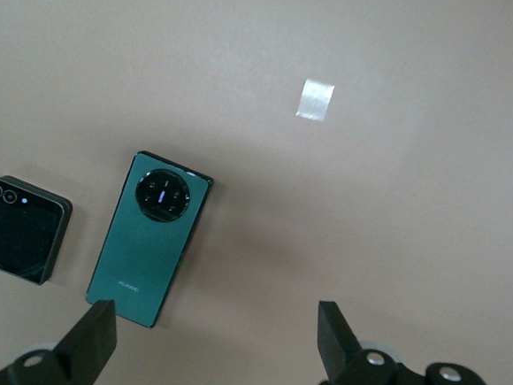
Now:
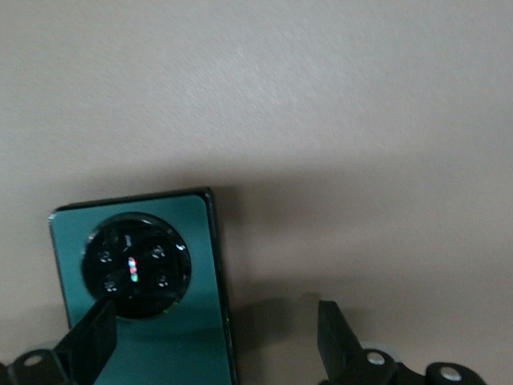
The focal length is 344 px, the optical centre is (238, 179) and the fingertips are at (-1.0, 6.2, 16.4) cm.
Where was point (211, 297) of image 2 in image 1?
[186, 229]
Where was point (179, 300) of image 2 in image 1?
[173, 220]
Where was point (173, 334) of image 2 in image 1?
[162, 233]
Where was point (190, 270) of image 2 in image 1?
[185, 210]
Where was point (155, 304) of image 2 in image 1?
[162, 216]
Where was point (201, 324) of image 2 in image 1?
[175, 237]
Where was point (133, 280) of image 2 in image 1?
[159, 201]
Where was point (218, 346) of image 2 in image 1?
[175, 254]
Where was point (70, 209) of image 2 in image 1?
[147, 155]
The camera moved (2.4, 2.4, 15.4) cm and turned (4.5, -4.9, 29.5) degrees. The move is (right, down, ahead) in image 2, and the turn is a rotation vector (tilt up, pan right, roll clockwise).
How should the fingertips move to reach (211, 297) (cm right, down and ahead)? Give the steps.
In image 1: (186, 229)
Lens distortion: small
Without the rotation = (186, 229) rotated by (-4.5, 4.9, -29.5) degrees = (252, 267)
Shift in x = 252 - 211 = 41 px
Pixels from centre = 252 - 238 = 14 px
Depth = (focal length × move right - pixels from centre × move ahead) / shift = (344 × 2.4 - 14 × 15.4) / 41 = (825.6 - 215.6) / 41 = 610 / 41 = 14.9 cm
Right of the camera = (x - centre x) × depth / focal length = (211 - 238) × 14.9 / 344 = -1.2 cm
Down from the camera = (y - centre y) × depth / focal length = (297 - 179) × 14.9 / 344 = 5.1 cm
Offset = (right, down, depth) - fingertips = (-1.2, 5.1, 14.9) - (-1.0, 6.2, 16.4) = (-0.2, -1.1, -1.5) cm
Would closing now pinch that exact spot? maybe
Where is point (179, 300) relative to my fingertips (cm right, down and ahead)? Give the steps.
In image 1: (173, 220)
Lens distortion: small
Without the rotation = (173, 220) rotated by (-4.5, 4.9, -29.5) degrees = (237, 266)
Shift in x = 237 - 179 = 58 px
Pixels from centre = 237 - 238 = -1 px
Depth = (focal length × move right - pixels from centre × move ahead) / shift = (344 × 2.4 - (-1) × 15.4) / 58 = (825.6 - (-15.4)) / 58 = 841 / 58 = 14.5 cm
Right of the camera = (x - centre x) × depth / focal length = (179 - 238) × 14.5 / 344 = -2.5 cm
Down from the camera = (y - centre y) × depth / focal length = (300 - 179) × 14.5 / 344 = 5.1 cm
Offset = (right, down, depth) - fingertips = (-2.5, 5.1, 14.5) - (-1.0, 6.2, 16.4) = (-1.5, -1.1, -1.9) cm
Would closing now pinch that exact spot? maybe
